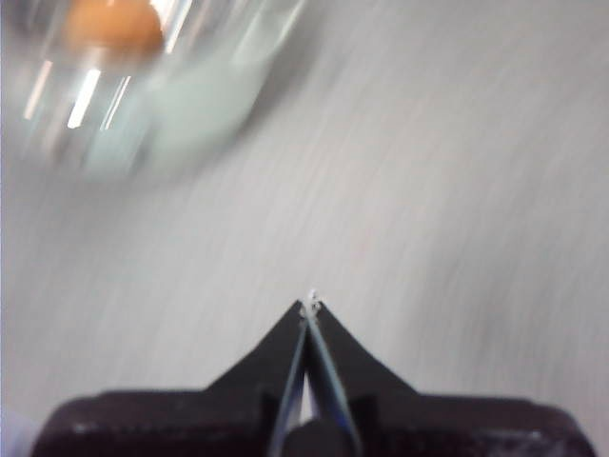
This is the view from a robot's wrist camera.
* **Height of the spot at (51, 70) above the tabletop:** 14.6 cm.
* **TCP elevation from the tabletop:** 26.0 cm.
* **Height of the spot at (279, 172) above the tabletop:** 0.0 cm.
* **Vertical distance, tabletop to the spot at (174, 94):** 11.1 cm.
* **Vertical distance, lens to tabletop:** 39.2 cm.
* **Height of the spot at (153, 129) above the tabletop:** 8.1 cm.
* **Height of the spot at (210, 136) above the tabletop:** 4.2 cm.
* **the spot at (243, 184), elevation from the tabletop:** 0.0 cm.
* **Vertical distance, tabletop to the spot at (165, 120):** 8.7 cm.
